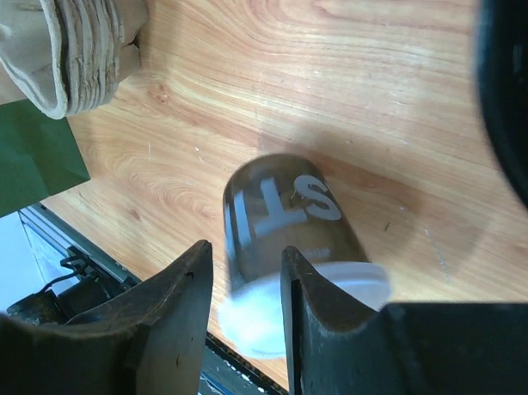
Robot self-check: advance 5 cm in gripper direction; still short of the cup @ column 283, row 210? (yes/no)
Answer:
No
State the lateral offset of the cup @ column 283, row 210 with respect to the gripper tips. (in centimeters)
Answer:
1.7 right
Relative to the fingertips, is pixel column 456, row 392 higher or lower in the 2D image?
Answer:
Lower
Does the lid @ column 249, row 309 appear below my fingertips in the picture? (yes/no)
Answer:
Yes
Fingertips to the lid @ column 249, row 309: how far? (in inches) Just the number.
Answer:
1.3
